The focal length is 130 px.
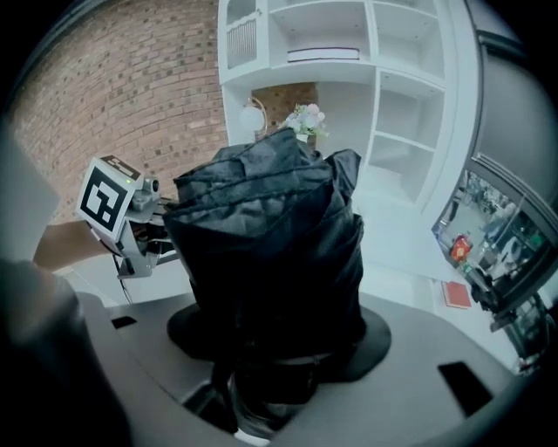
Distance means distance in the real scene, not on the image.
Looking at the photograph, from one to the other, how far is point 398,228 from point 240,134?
902mm

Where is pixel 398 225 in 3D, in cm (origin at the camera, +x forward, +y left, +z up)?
(33.6, -37.4, -1.3)

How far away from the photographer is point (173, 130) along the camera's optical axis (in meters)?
0.633

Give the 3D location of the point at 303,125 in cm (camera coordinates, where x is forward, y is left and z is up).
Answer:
(50.7, -10.6, 42.8)

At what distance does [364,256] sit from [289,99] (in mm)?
1183

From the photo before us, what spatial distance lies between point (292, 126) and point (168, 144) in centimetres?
83.3

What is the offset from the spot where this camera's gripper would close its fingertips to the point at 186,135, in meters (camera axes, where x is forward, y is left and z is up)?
(0.586, 0.631, 0.637)

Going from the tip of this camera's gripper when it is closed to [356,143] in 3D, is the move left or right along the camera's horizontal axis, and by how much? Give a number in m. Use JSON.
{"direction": "right", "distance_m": 0.452}

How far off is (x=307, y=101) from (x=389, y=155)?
800 mm

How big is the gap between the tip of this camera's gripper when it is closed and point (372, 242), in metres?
0.306

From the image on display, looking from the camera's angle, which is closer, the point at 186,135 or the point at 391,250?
the point at 391,250

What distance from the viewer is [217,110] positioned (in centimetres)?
68.9

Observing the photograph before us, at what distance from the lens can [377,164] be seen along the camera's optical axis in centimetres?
59.9

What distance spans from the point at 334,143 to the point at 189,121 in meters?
0.984

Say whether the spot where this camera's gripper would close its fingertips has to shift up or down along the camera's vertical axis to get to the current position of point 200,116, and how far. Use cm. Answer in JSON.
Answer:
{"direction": "up", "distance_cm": 75.5}

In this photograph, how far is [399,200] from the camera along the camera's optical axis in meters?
0.453

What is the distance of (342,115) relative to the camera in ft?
2.091

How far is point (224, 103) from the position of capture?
0.524 m

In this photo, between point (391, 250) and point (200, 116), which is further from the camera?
point (200, 116)

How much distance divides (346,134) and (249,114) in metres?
0.573

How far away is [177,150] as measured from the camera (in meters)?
0.719

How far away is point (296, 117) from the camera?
1.718 ft

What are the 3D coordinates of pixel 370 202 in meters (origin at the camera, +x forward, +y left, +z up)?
(0.438, -0.343, 0.070)

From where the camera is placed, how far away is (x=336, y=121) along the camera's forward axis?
69.2cm

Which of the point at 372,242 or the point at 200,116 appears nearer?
the point at 372,242
